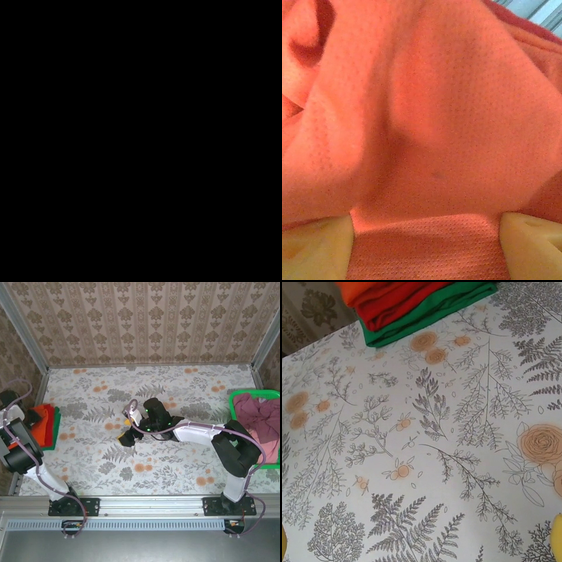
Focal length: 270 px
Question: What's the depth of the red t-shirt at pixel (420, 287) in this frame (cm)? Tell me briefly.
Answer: 36.6 cm.

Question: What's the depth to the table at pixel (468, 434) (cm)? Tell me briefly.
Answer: It's about 26.1 cm away.

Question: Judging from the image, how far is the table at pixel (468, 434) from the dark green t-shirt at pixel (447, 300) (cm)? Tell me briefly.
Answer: Close to 21.8 cm.

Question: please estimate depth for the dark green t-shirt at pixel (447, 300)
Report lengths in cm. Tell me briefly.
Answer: It's about 37.9 cm away.

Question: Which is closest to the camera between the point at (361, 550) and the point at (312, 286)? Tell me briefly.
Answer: The point at (361, 550) is closer.

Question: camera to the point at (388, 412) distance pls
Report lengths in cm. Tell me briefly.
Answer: Looks like 31.3 cm.

